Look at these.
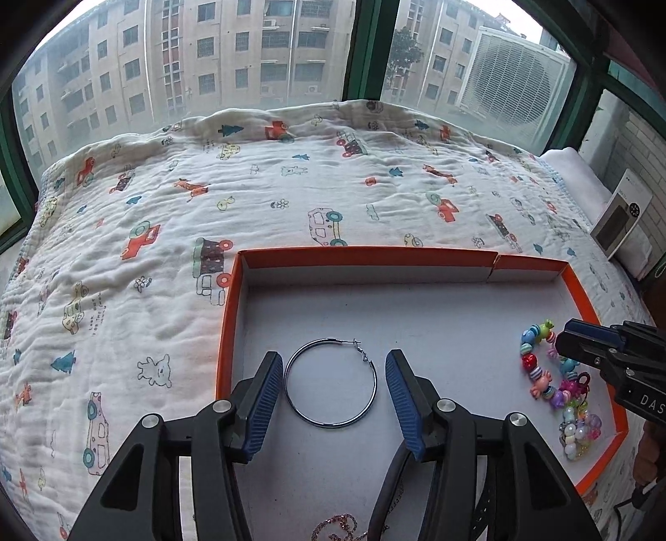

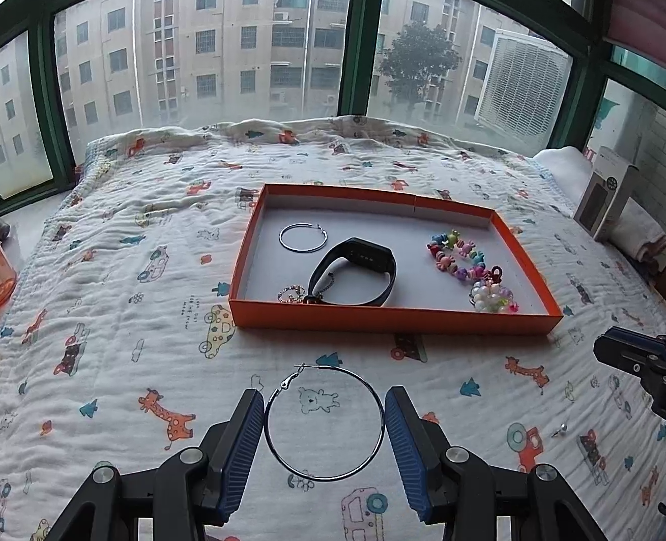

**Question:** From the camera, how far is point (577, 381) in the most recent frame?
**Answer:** 21.8 centimetres.

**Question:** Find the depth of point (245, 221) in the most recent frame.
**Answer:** It's roughly 34.6 centimetres from the lens.

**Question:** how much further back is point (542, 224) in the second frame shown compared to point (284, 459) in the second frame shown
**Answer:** It's 28.9 centimetres deeper.

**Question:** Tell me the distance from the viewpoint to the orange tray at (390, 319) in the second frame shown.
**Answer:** The orange tray at (390, 319) in the second frame shown sits about 23.2 centimetres away.

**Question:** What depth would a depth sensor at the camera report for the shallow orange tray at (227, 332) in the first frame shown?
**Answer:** Its depth is about 11.4 centimetres.

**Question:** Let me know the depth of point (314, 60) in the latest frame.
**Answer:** It's 49.8 centimetres away.

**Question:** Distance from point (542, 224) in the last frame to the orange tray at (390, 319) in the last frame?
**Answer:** My estimate is 40.6 centimetres.

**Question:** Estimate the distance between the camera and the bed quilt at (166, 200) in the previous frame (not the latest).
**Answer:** 19.4 centimetres, roughly.

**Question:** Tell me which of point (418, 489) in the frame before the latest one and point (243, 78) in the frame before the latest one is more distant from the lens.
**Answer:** Point (243, 78) in the frame before the latest one, I'd say.

